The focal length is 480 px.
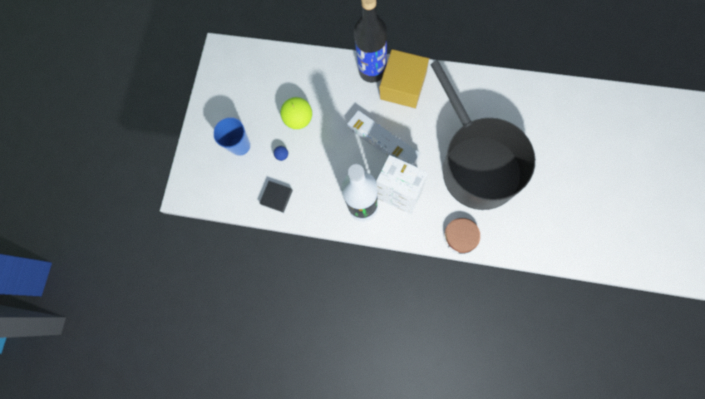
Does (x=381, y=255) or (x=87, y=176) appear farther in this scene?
(x=87, y=176)

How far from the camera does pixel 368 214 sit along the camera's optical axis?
3.673 ft

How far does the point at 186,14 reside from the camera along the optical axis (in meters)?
2.158

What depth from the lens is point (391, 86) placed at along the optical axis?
1.192m

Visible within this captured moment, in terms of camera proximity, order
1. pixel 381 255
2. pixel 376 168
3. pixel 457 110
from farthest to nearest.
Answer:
pixel 381 255 → pixel 376 168 → pixel 457 110

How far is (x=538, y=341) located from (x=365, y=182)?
114.0cm

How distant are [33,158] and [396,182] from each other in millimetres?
1769

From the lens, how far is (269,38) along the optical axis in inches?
82.68

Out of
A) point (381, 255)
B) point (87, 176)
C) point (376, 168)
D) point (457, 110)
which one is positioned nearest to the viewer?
point (457, 110)

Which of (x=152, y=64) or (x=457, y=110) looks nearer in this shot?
(x=457, y=110)

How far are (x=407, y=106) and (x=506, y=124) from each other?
26.5cm

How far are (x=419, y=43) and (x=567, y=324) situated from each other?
4.146 ft

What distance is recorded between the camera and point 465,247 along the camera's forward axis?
3.696 feet

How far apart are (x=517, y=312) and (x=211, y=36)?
4.578ft

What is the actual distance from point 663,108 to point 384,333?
113.7cm

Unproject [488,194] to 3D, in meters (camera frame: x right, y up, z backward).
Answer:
(0.337, 0.013, -1.185)

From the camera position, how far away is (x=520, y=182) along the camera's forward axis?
117.5 centimetres

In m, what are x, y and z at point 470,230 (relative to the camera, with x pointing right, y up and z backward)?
(0.281, -0.074, -1.135)

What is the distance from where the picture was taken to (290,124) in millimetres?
1209

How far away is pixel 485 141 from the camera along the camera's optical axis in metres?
1.217

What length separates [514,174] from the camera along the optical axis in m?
1.192

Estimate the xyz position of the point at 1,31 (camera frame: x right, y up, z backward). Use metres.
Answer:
(-1.617, 0.775, -2.202)

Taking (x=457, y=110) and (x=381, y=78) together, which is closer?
(x=457, y=110)
